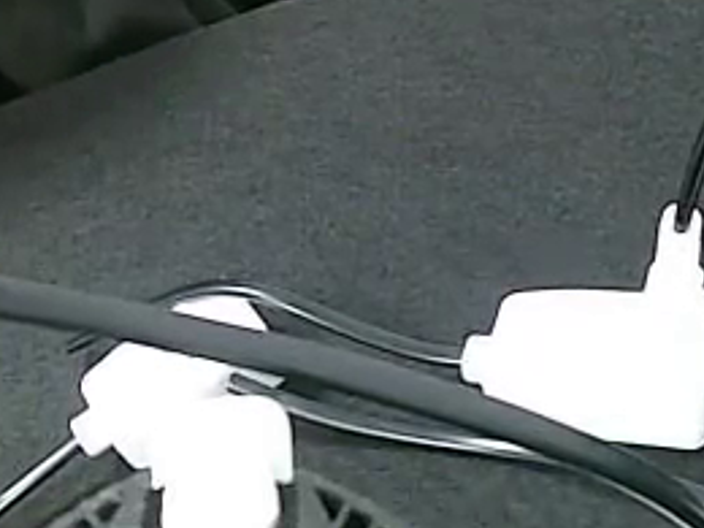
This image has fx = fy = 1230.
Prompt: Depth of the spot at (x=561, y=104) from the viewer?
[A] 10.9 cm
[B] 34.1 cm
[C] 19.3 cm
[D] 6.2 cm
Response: [B]

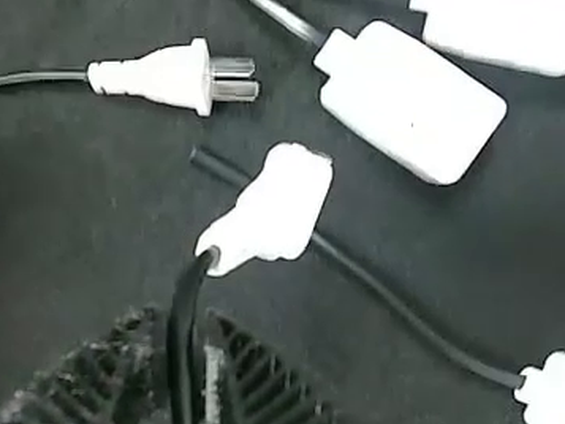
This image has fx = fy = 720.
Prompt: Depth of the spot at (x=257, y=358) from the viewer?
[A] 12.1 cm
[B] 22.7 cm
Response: [A]

